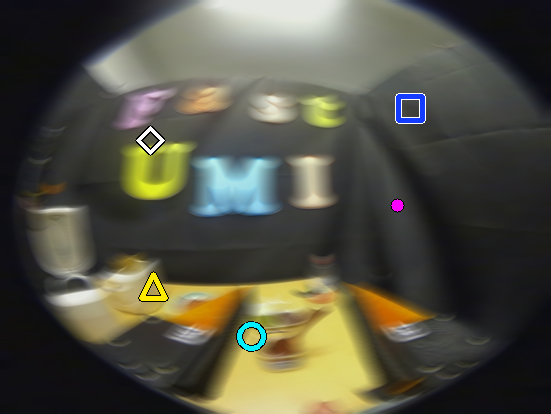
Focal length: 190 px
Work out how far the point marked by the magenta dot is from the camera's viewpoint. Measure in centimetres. 71 cm
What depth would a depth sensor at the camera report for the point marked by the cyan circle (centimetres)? 39 cm
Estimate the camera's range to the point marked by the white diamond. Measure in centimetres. 76 cm
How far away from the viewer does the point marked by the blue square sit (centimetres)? 63 cm
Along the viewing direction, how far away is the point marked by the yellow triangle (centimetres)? 54 cm
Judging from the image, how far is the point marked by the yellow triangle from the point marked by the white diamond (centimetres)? 79 cm
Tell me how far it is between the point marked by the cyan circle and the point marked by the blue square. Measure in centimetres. 127 cm
